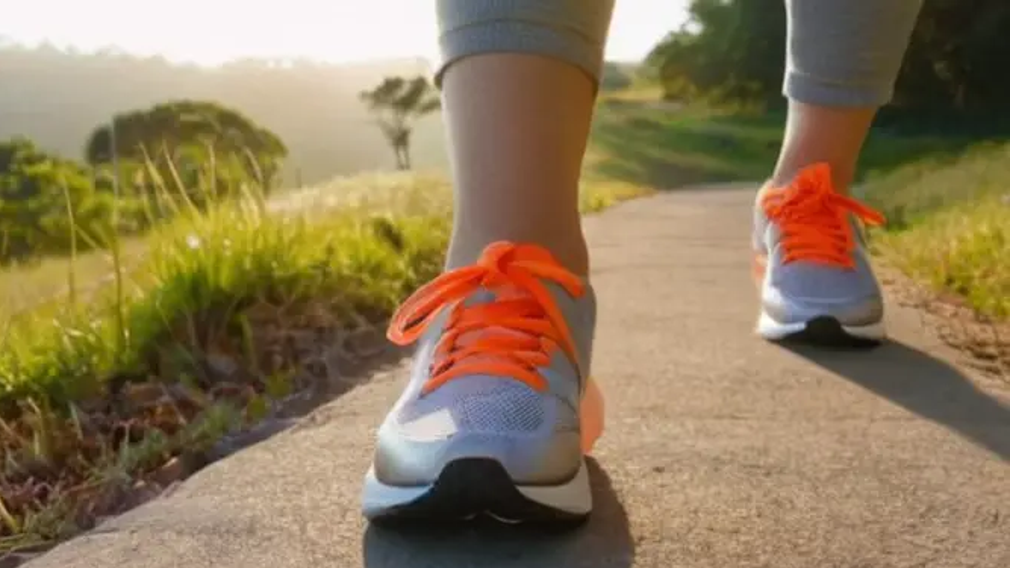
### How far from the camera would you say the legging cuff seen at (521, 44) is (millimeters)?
969 millimeters

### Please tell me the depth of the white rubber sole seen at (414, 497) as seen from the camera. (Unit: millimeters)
872 millimeters

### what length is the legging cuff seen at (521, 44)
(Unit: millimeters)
81 millimeters

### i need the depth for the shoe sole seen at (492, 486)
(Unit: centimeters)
85.3 centimeters

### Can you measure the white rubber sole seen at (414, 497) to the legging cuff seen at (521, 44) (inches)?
9.5 inches

